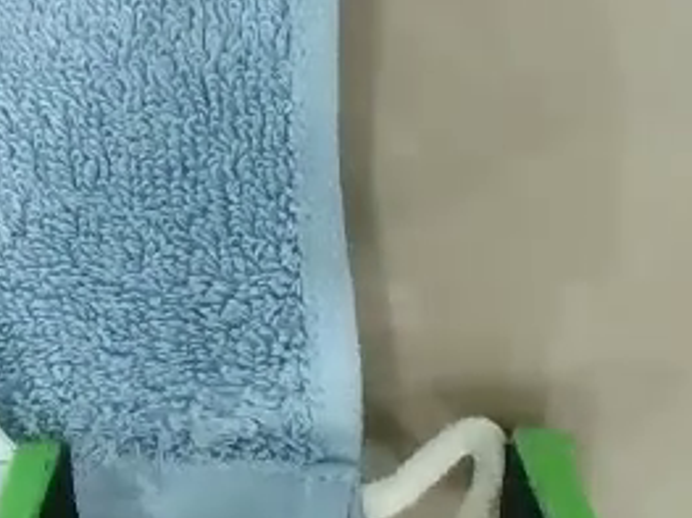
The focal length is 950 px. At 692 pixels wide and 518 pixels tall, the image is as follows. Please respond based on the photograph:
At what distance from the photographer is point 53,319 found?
0.461 feet

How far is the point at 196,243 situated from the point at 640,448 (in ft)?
0.26

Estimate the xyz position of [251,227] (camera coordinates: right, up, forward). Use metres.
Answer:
(-0.014, 0.004, 0.137)

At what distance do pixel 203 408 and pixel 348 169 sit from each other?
0.146 feet

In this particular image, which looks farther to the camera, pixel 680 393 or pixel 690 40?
pixel 680 393

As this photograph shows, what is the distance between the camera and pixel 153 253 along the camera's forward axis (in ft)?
0.45

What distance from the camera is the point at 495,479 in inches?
6.03

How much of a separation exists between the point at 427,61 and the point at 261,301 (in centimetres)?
4.2

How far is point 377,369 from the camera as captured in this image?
0.479ft

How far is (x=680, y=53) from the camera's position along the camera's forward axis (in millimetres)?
130

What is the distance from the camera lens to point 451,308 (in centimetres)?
14.3

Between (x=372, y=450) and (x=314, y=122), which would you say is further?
(x=372, y=450)

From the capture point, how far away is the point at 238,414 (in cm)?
14.8

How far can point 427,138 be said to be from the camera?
133mm

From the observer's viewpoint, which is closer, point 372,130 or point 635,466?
point 372,130

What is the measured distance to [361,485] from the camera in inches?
6.00

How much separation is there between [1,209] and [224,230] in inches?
1.32

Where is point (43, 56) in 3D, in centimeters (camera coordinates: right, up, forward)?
(-4.2, 2.8, 12.6)

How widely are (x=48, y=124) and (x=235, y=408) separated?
0.171 ft

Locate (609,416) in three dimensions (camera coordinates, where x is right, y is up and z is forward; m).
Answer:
(0.043, -0.026, 0.151)

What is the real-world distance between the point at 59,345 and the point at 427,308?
5.6 centimetres
